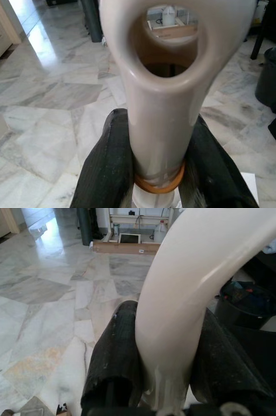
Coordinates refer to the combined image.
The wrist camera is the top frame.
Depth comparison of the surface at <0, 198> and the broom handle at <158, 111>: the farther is the surface at <0, 198>.
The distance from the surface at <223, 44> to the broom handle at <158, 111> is 3.1 centimeters.
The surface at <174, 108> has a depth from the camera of 6.3 centimeters.
